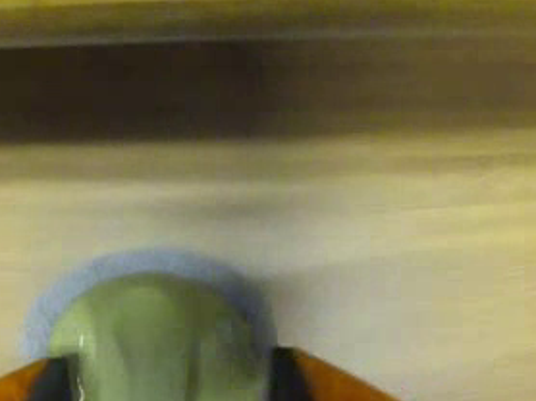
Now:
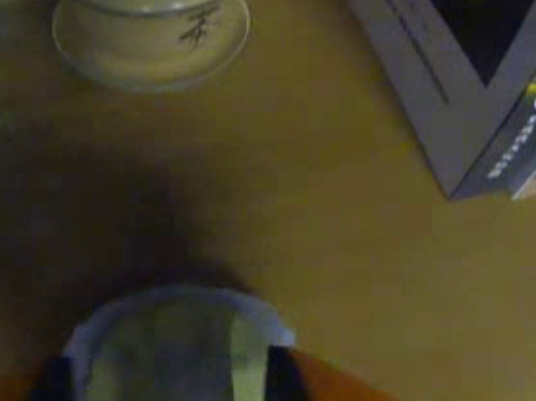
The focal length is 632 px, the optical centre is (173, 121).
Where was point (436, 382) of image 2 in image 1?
out of view
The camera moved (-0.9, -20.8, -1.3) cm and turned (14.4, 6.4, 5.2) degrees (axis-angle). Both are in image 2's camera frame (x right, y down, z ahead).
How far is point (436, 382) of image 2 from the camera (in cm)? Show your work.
In image 1: out of view, so can't triangulate
Depth by eye ≈ 19.8 cm
